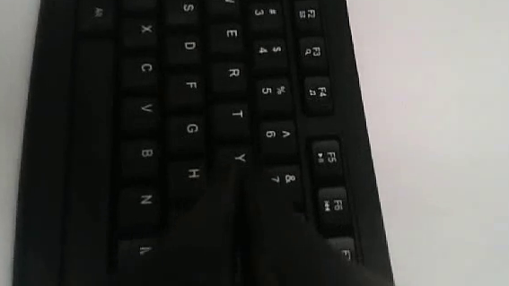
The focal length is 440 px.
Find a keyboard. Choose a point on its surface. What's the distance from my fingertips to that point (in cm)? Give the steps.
Where the fingertips would meet: at (240, 221), depth ≈ 12.0 cm
Keyboard: at (194, 55), depth ≈ 19.3 cm
Ahead = object depth - fingertip depth = 19.3 - 12.0 = 7.3 cm
Right of the fingertips ≈ -1.9 cm
Down from the fingertips ≈ -5.2 cm
Distance = sqrt(ahead^2 + right^2 + down^2) = sqrt(7.3^2 + (-1.9)^2 + (-5.2)^2) = 9.2 cm
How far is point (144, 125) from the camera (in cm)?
18.3
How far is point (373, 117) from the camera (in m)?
0.210
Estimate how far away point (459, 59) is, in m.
0.223
